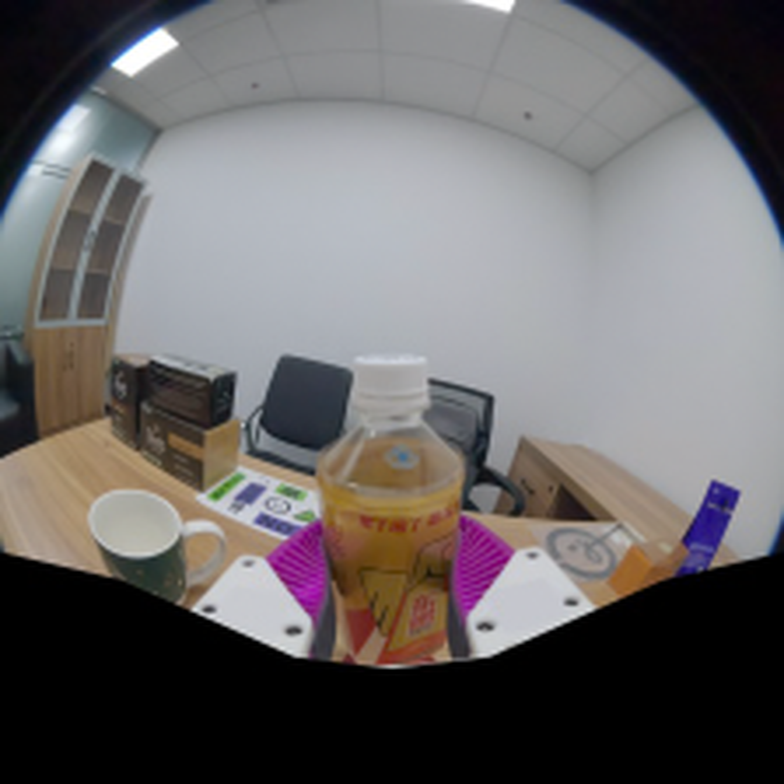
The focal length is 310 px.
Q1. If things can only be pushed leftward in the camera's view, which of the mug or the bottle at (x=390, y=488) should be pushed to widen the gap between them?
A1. The mug.

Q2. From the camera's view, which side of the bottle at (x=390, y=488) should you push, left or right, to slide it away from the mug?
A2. Left.

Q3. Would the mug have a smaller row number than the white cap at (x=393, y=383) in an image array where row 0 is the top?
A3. No.

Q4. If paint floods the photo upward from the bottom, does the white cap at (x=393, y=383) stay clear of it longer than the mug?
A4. Yes.

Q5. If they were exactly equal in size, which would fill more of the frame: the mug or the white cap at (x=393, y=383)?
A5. The white cap.

